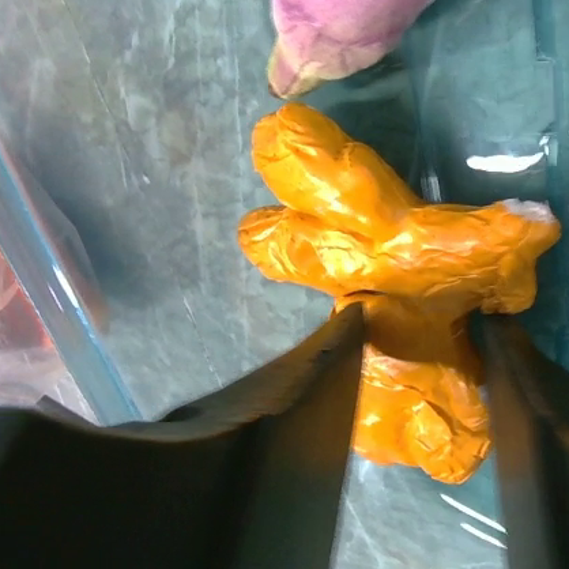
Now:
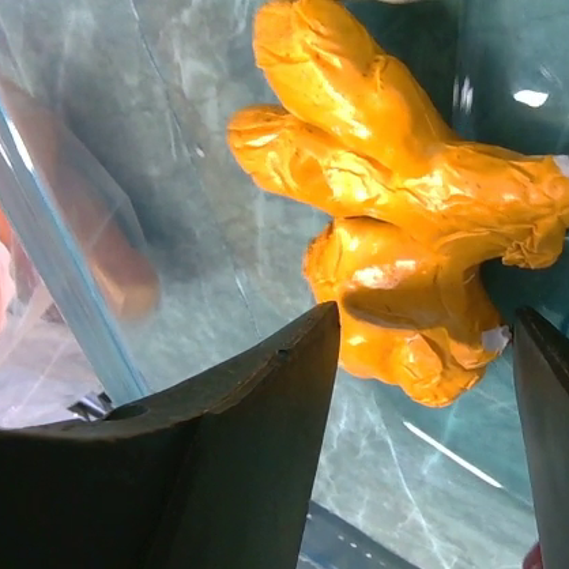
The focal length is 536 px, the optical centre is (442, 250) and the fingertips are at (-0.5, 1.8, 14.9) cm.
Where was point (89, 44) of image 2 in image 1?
[50, 88]
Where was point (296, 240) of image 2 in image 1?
[230, 254]
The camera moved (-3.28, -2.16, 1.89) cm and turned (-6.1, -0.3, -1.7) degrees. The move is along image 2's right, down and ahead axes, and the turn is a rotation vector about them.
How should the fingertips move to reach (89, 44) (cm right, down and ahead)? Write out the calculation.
Match in image 1: (50, 88)
Lens distortion: small
Without the rotation = (50, 88) rotated by (6.1, 0.3, 1.7) degrees = (45, 12)
Parallax in x = 45 - 89 = -44 px
Pixels from centre = 45 - 442 = -397 px
Depth = (focal length * move right - pixels from centre * move ahead) / parallax = (536 * (-3.28) - (-397) * 1.89) / (-44) = (-1758.08 - (-750.33)) / (-44) = -1007.75 / (-44) = 22.9 cm
Right of the camera: about -15.3 cm
Down from the camera: about -9.0 cm
Offset = (right, down, depth) - fingertips = (-15.3, -9.0, 22.9) - (-0.5, 1.8, 14.9) = (-14.8, -10.8, 8.0) cm
Between the fingers? no
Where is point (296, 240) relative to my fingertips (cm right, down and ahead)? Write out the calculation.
Match in image 1: (230, 254)
Lens distortion: small
Without the rotation = (230, 254) rotated by (6.1, 0.3, 1.7) degrees = (233, 191)
Parallax in x = 233 - 296 = -63 px
Pixels from centre = 233 - 442 = -209 px
Depth = (focal length * move right - pixels from centre * move ahead) / parallax = (536 * (-3.28) - (-209) * 1.89) / (-63) = (-1758.08 - (-395.01)) / (-63) = -1363.07 / (-63) = 21.6 cm
Right of the camera = (x - centre x) * depth / focal length = (296 - 442) * 21.6 / 536 = -5.9 cm
Down from the camera = (y - centre y) * depth / focal length = (240 - 250) * 21.6 / 536 = -0.4 cm
Offset = (right, down, depth) - fingertips = (-5.9, -0.4, 21.6) - (-0.5, 1.8, 14.9) = (-5.4, -2.2, 6.7) cm
Between the fingers? no
